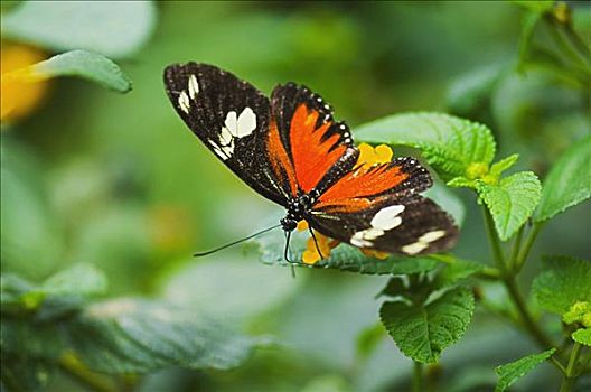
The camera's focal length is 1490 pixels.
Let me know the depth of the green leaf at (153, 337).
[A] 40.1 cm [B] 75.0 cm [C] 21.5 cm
[A]
